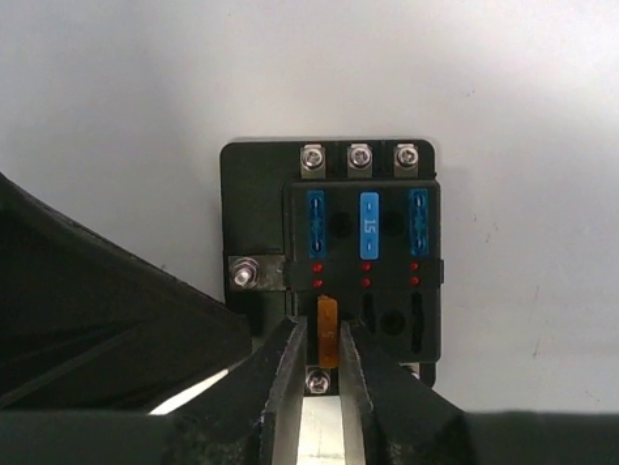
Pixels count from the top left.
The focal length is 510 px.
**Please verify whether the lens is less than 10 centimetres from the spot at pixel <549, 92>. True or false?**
False.

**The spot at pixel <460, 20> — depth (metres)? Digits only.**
0.174

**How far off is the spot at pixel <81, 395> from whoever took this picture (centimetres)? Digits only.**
12.0

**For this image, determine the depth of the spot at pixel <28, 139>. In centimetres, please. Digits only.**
17.9

